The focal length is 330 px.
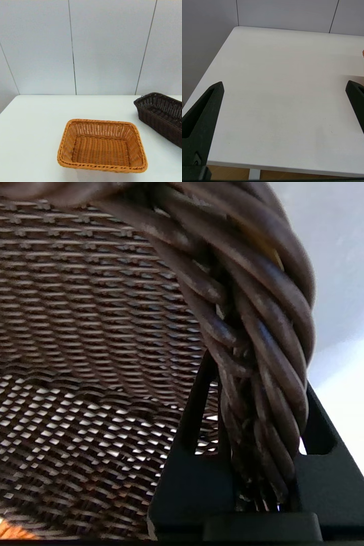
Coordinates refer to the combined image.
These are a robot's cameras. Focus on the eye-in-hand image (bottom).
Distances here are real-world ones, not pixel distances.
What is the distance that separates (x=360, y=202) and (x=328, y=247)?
31 mm

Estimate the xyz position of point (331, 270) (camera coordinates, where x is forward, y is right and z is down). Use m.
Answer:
(0.210, 0.101, -0.063)

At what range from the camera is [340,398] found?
270 mm

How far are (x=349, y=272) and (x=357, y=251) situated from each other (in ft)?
0.047

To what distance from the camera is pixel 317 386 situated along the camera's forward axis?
10.64 inches

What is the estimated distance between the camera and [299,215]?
0.198 meters

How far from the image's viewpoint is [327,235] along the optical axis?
0.199m

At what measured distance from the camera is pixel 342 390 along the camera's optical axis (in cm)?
26.5

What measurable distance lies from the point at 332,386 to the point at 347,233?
126mm

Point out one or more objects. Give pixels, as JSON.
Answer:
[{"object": "dark basket", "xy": [264, 334]}]

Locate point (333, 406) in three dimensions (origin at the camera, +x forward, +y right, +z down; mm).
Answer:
(277, 135, 38)

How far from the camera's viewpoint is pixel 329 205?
18.9cm

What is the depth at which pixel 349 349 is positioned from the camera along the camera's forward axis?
24.1 centimetres

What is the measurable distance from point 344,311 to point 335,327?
0.014m

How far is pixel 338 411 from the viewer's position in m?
0.279
